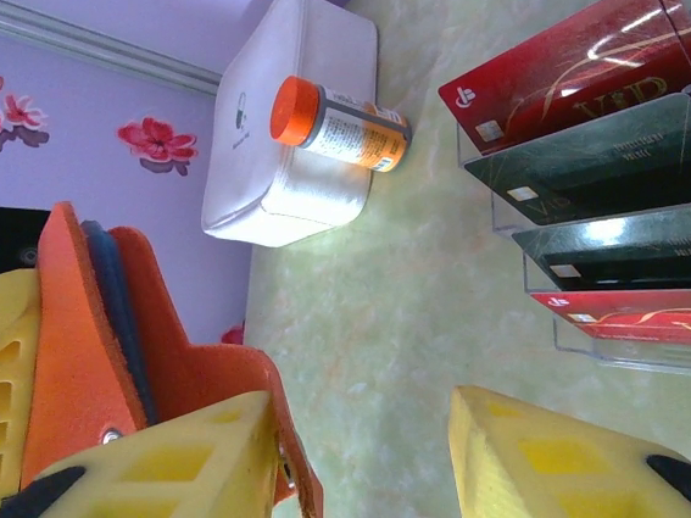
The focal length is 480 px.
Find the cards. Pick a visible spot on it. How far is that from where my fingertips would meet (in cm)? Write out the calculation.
Where the fingertips would meet: at (364, 412), depth ≈ 9.3 cm
Cards: at (596, 55), depth ≈ 15.1 cm
Forward = object depth - fingertip depth = 15.1 - 9.3 = 5.8 cm
Right of the fingertips ≈ 7.5 cm
Down from the fingertips ≈ -9.1 cm
Total distance = √(forward² + right² + down²) = √(5.8² + 7.5² + (-9.1)²) = 13.1 cm
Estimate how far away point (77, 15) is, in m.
0.659
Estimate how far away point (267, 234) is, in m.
0.530
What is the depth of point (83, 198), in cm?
67.3
